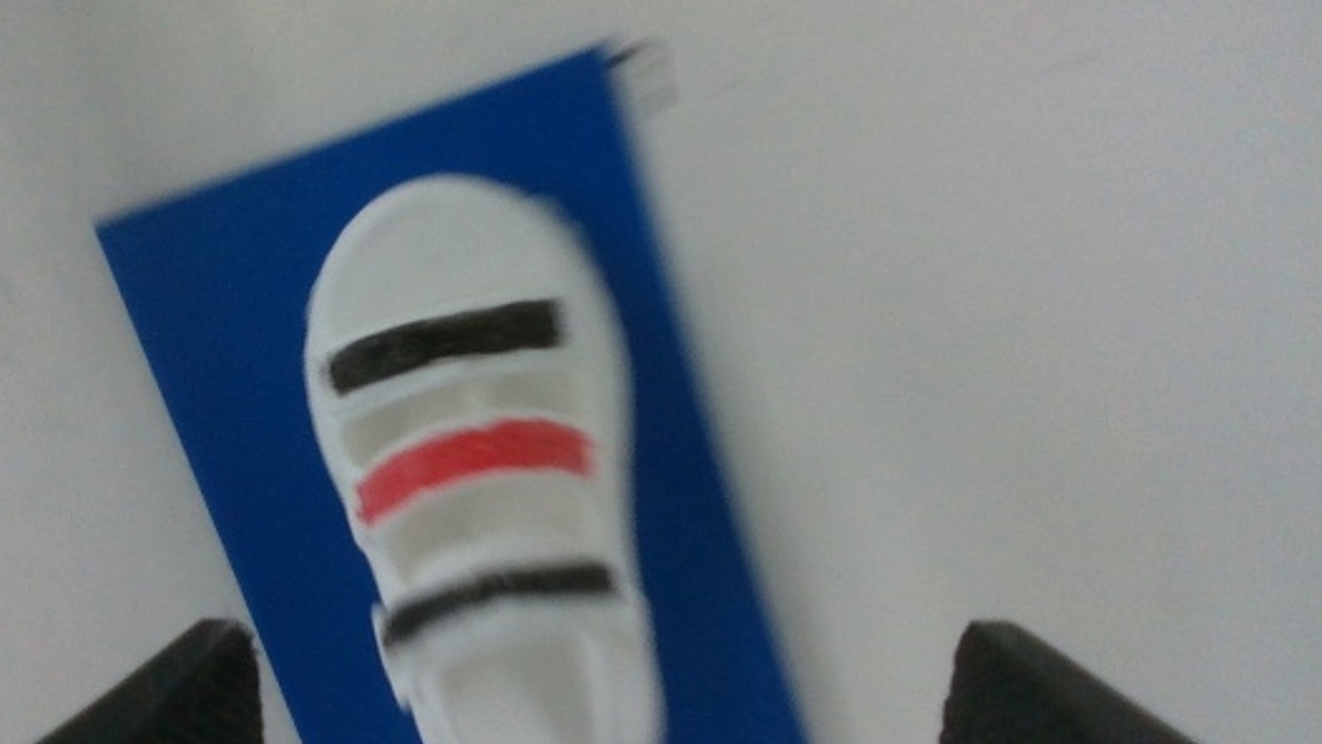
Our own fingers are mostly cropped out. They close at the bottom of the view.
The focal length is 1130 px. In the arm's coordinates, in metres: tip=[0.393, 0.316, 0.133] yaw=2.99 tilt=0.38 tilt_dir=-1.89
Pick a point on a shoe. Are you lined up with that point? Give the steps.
Shoe: at (478, 514)
Where the gripper would land: (546, 609)
Error right in the picture: about -0.010 m
Error up in the picture: about 0.016 m
Picture right, in the arm's axes = (cos(yaw), sin(yaw)) = (cos(2.99), sin(2.99)) = (-0.989, 0.151)
Picture up, in the arm's axes = (-sin(yaw), cos(yaw)) = (-0.151, -0.989)
Move = error right * picture right + error up * picture up = -0.010 * (-0.989, 0.151) + 0.016 * (-0.151, -0.989) = (0.007, -0.017) m
Goal = tip + move = (0.393, 0.316) + (0.007, -0.017) = (0.400, 0.299) m
Length of the move = sqrt(0.007^2 + (-0.017)^2) = 0.018 m
Lined up (within 0.02 m)? 0.018 < 0.02, so yes
